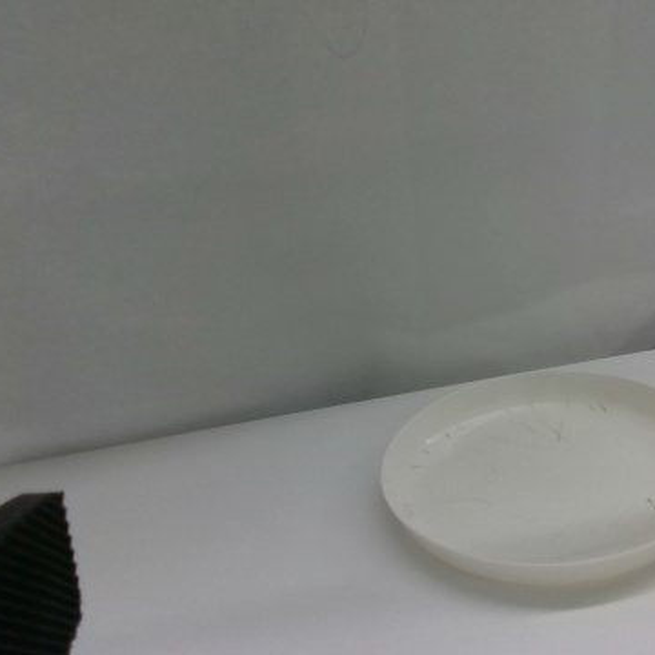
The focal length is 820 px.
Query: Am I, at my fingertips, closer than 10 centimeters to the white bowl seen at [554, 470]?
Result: No
